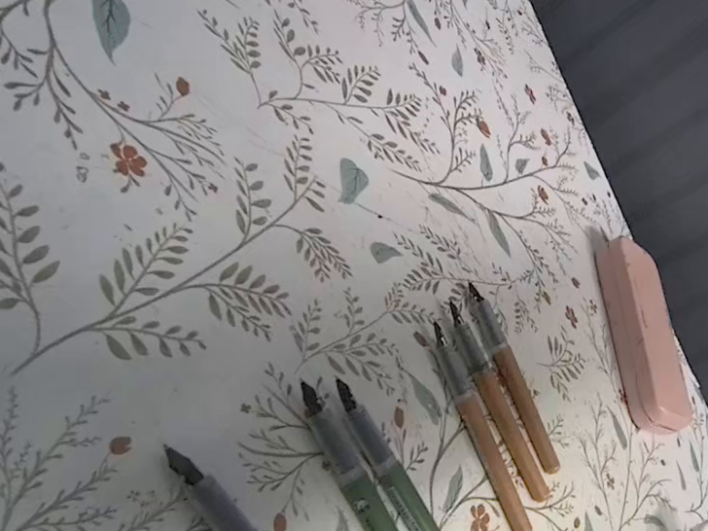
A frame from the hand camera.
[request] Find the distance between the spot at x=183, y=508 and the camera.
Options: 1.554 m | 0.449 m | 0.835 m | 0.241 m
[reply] 0.241 m
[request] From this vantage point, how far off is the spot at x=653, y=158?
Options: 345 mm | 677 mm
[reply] 677 mm
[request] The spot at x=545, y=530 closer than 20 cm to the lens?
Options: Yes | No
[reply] No
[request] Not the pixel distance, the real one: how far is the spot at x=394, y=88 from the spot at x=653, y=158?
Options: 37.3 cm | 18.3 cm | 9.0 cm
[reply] 37.3 cm
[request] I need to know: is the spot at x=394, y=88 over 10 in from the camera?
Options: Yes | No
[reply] Yes
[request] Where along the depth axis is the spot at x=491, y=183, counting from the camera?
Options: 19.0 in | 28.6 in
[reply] 19.0 in
